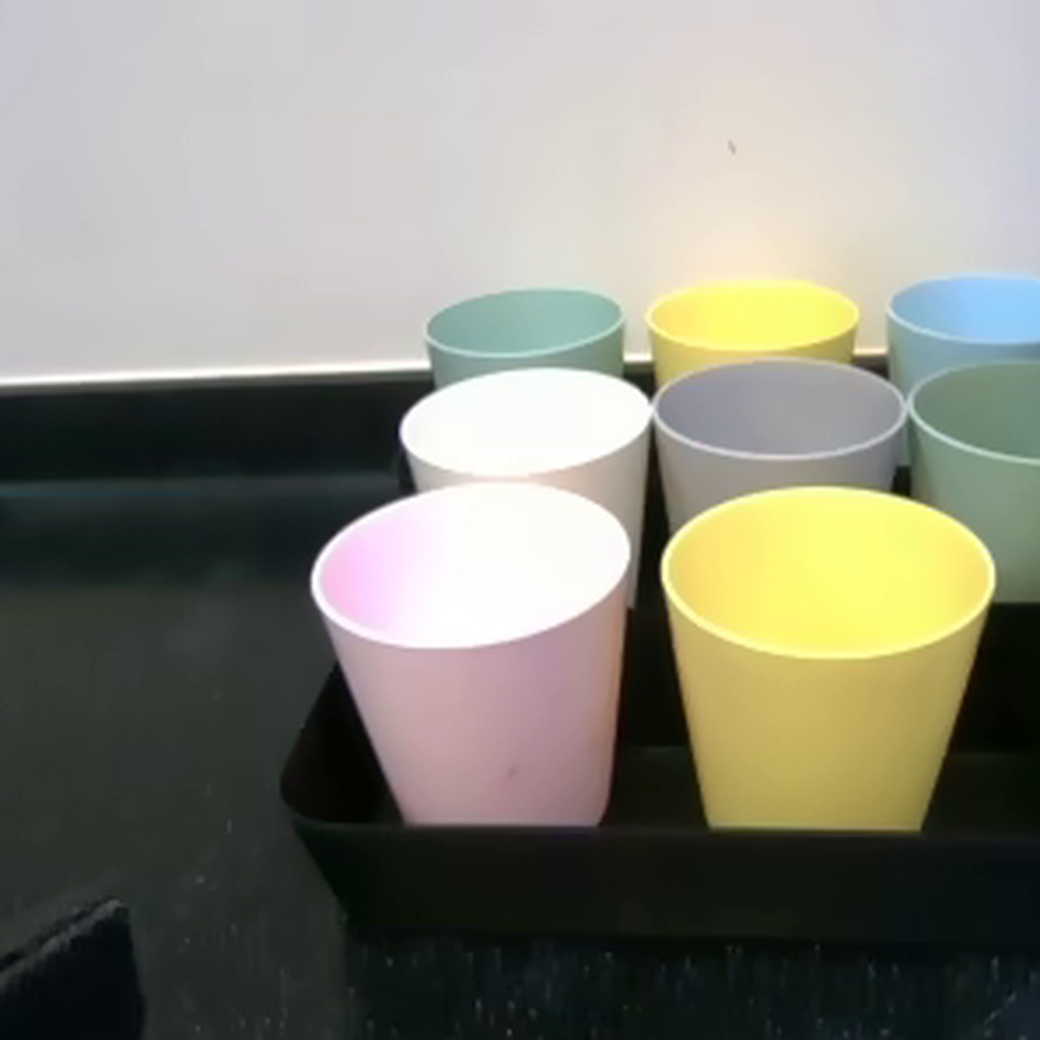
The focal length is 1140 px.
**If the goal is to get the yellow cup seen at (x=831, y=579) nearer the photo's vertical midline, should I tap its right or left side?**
right

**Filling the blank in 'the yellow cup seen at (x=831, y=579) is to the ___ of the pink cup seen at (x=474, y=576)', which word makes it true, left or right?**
right

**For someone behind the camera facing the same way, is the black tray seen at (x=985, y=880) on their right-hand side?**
yes

